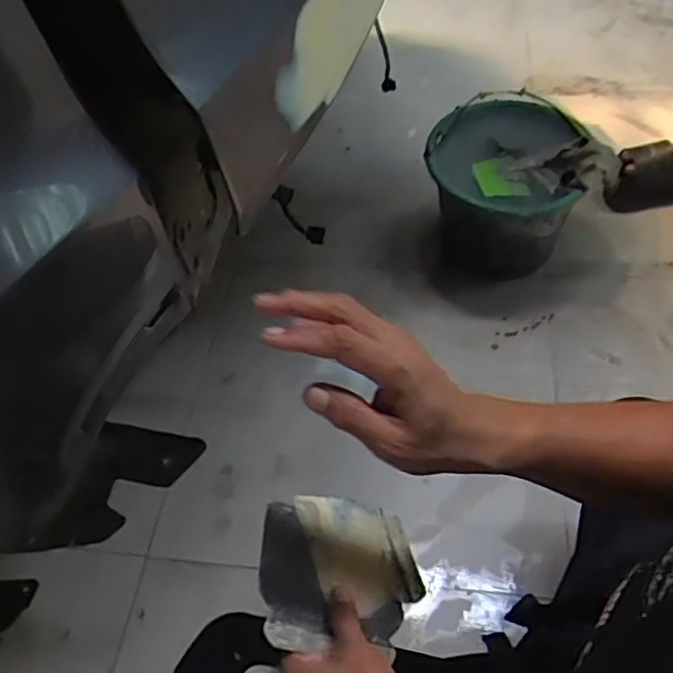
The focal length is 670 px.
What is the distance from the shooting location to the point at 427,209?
1.263 meters

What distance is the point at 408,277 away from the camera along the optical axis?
1278mm

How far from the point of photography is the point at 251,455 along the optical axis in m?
1.079

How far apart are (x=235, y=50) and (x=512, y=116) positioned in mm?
881

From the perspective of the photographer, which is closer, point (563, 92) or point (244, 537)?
point (244, 537)

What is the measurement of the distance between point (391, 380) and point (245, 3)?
0.809ft

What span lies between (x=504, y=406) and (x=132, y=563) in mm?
757

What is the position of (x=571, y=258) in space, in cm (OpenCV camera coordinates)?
(42.2, -14.0, 120.9)

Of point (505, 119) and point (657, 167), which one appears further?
point (657, 167)

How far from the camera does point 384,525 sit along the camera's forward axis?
1.873 ft

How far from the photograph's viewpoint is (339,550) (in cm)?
53.6

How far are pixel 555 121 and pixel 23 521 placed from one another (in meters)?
1.056

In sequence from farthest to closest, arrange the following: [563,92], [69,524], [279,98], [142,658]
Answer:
[563,92] → [142,658] → [69,524] → [279,98]

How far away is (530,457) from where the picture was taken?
1.394 ft

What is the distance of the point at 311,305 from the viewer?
0.391m

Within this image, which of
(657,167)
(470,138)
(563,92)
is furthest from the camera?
(563,92)

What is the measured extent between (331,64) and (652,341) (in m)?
0.846

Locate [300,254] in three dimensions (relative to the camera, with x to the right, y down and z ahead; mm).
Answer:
(-66, -148, 1210)

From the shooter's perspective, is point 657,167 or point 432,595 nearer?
point 432,595

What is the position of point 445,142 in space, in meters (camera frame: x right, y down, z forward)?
(0.187, -0.334, 1.155)

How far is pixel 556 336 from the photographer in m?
1.140

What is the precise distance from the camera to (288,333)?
367mm

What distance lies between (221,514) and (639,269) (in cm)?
84.9
